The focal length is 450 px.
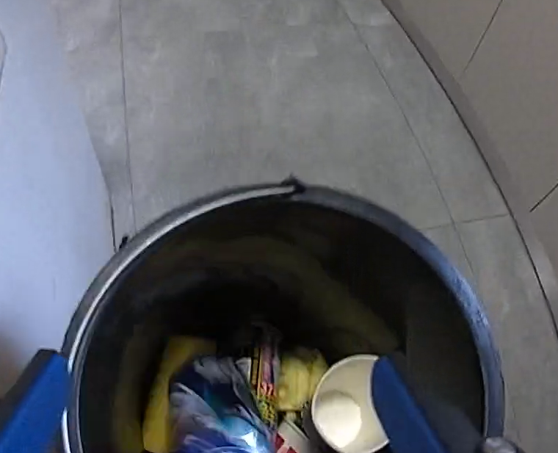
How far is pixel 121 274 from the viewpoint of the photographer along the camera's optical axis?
224 mm

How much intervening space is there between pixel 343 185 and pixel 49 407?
1.047 metres

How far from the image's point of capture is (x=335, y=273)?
31.5 centimetres

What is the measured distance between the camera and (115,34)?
127.3 cm

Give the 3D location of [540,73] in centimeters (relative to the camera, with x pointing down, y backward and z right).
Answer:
(-36.1, -90.1, 63.8)

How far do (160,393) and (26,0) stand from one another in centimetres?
45.7

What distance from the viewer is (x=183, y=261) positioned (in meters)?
0.270

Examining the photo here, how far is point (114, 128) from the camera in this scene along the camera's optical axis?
109.5cm

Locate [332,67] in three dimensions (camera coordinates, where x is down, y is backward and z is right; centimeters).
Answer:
(-48.5, -131.1, 17.2)

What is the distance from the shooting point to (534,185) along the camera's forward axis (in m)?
1.016

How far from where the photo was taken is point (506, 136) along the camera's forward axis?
108.3 centimetres

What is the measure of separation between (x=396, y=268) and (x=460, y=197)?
3.188 ft

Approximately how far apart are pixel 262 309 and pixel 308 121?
0.888 meters

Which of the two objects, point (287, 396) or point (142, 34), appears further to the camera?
point (142, 34)

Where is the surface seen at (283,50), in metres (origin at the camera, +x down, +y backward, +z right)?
(-0.544, -1.320, 0.024)

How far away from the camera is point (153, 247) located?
0.235m

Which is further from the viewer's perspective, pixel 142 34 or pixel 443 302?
pixel 142 34

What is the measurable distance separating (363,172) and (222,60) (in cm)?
53.5

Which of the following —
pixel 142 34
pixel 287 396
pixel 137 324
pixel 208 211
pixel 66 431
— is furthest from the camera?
pixel 142 34

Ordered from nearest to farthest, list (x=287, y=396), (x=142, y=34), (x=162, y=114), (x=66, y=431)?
(x=66, y=431), (x=287, y=396), (x=162, y=114), (x=142, y=34)

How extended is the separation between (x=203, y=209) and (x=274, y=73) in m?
1.108

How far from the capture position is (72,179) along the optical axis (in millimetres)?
590

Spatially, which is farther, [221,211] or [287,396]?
[287,396]
